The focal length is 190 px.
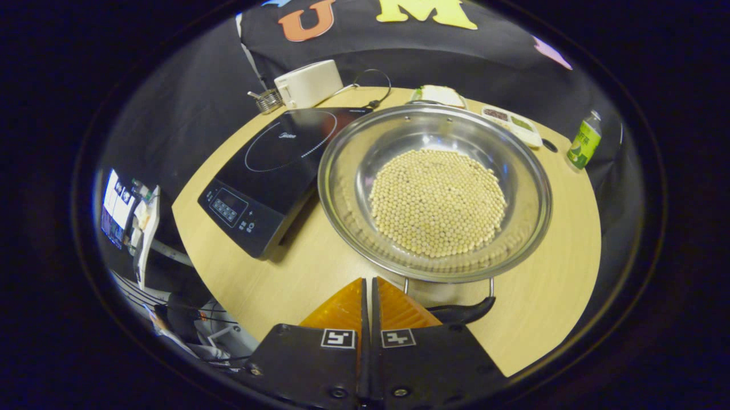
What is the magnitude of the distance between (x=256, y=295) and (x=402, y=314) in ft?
0.675

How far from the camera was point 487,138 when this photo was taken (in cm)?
21.3

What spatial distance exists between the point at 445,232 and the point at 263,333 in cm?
27.4

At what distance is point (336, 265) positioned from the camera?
207 millimetres

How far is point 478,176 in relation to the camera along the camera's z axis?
0.732 feet

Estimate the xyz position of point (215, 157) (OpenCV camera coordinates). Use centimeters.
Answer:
(-49.0, -19.1, 42.3)

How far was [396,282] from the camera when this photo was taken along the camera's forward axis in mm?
187

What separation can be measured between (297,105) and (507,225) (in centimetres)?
60.5

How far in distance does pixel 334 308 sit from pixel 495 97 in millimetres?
777

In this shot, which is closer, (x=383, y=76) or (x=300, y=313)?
(x=300, y=313)

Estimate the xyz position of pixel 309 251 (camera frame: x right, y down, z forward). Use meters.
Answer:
(-0.072, 0.061, 0.220)

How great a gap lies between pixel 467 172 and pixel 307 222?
240mm

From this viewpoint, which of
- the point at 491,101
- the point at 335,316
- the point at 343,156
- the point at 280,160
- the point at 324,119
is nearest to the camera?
the point at 335,316

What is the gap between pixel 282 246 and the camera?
227 mm

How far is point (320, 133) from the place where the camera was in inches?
11.10

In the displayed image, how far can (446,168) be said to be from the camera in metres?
0.239

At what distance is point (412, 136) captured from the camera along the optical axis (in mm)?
257

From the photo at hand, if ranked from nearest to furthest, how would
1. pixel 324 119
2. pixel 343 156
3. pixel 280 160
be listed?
pixel 343 156 → pixel 280 160 → pixel 324 119

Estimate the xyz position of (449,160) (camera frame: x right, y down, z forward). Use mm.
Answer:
(122, -82, 245)

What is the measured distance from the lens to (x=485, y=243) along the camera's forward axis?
6.77 inches

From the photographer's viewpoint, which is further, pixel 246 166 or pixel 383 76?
pixel 383 76

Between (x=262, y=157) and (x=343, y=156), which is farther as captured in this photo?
(x=262, y=157)

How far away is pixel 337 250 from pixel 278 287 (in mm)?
98
